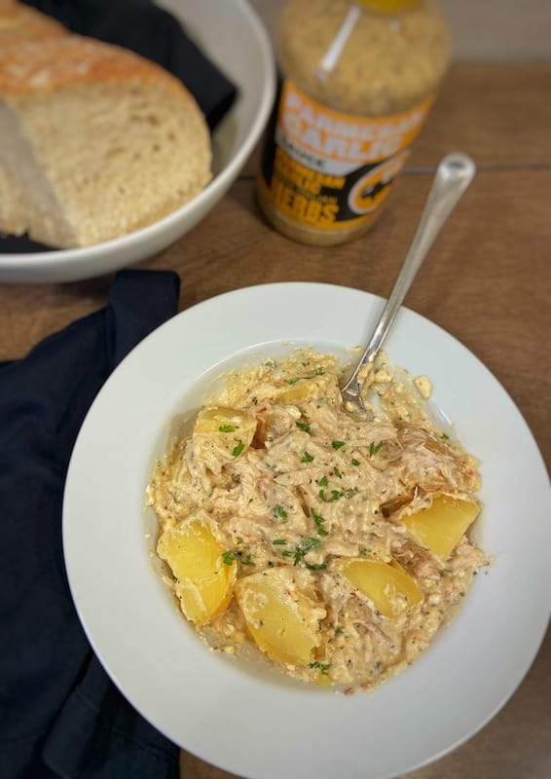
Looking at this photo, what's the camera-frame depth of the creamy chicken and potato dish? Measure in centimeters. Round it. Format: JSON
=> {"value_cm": 47}
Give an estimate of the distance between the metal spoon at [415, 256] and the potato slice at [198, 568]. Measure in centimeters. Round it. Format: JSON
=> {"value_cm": 18}
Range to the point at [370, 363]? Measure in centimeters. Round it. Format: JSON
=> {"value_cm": 51}
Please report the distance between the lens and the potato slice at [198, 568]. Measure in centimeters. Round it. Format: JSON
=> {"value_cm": 46}
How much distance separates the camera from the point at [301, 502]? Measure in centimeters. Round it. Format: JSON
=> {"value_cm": 48}
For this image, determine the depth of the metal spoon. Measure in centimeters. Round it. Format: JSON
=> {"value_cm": 46}
